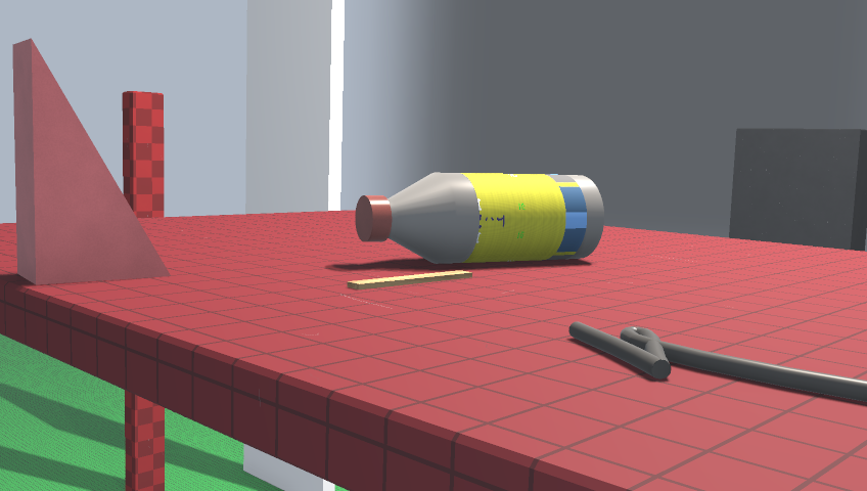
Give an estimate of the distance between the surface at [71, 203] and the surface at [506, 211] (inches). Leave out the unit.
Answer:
10.4
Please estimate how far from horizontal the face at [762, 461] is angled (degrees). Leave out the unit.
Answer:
0
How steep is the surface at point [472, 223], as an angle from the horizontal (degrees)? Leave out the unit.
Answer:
88
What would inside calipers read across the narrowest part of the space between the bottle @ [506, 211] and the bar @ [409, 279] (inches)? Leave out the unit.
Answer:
1.2
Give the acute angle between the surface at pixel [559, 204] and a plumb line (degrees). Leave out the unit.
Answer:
22
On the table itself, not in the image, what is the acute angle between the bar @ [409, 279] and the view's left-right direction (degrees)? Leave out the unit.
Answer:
42
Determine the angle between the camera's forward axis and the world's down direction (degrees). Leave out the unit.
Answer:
84
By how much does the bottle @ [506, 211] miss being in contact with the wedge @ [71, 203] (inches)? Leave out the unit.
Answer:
4.9
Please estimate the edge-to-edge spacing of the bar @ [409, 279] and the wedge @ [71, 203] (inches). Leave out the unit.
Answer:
4.1
